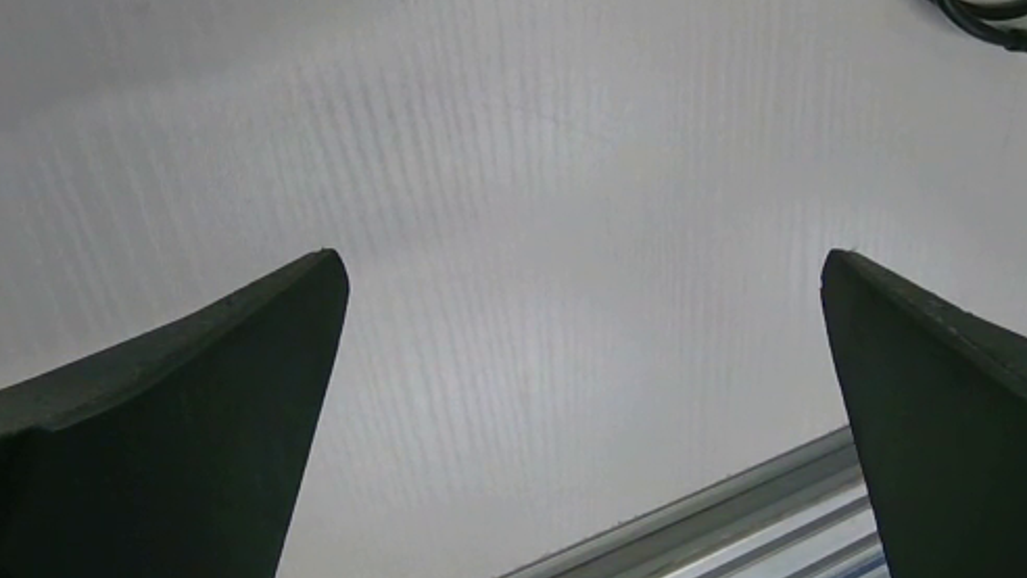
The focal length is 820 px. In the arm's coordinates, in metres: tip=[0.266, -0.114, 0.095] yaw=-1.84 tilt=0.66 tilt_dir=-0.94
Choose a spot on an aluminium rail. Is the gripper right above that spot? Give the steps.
Aluminium rail: pixel (752, 560)
Where the gripper would land: (448, 132)
Gap right in the image: about 0.126 m
Gap up in the image: about -0.224 m
Image right, in the arm's axes = (cos(yaw), sin(yaw)) = (cos(-1.84), sin(-1.84)) = (-0.266, -0.964)
Image up, in the arm's axes = (-sin(yaw), cos(yaw)) = (0.964, -0.266)
Move = gap right * image right + gap up * image up = 0.126 * (-0.266, -0.964) + (-0.224) * (0.964, -0.266) = (-0.249, -0.062) m
Goal = tip + move = (0.266, -0.114) + (-0.249, -0.062) = (0.017, -0.176) m
Length of the move = sqrt((-0.249)^2 + (-0.062)^2) = 0.257 m
Lined up (within 0.02 m)? 0.257 >= 0.02, so no
